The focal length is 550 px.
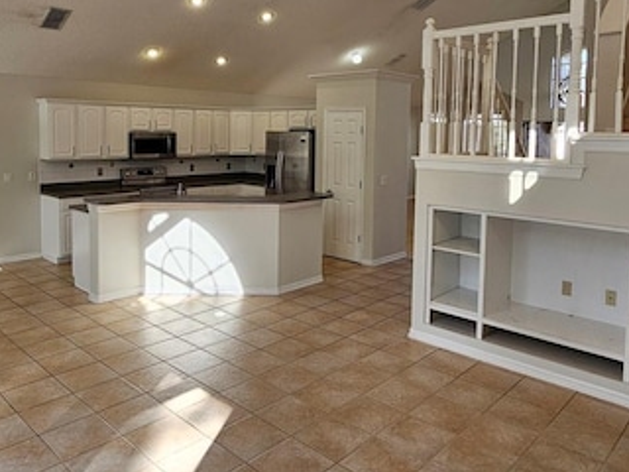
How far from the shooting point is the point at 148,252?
18.3ft

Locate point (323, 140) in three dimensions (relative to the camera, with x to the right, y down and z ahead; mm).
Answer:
(101, -1296, 7215)

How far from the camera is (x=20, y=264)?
6.83 m

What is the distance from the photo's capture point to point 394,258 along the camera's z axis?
7376 mm

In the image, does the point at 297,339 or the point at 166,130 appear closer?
the point at 297,339

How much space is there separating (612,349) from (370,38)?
6163 millimetres

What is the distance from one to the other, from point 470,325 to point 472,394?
0.94 metres

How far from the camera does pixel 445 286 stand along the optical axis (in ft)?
15.8

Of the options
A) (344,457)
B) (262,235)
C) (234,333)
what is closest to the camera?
(344,457)

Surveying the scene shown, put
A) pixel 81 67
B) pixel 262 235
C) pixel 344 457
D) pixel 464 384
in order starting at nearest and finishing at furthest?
pixel 344 457
pixel 464 384
pixel 262 235
pixel 81 67

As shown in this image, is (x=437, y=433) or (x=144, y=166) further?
(x=144, y=166)

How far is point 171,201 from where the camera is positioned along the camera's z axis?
5.49 metres

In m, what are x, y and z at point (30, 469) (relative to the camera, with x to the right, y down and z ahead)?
(-1.44, 1.15, 2.88)

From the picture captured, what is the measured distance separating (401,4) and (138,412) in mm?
6634

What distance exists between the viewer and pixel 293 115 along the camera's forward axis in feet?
28.3

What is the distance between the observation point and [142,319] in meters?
4.97

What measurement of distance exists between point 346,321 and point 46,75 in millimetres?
5002

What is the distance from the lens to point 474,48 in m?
3.98

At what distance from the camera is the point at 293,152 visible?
791 centimetres

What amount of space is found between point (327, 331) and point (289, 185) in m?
3.69

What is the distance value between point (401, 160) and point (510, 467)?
4.65 metres

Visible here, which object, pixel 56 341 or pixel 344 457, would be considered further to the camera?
pixel 56 341

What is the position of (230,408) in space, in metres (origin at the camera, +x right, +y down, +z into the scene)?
(-0.52, 1.02, 3.49)
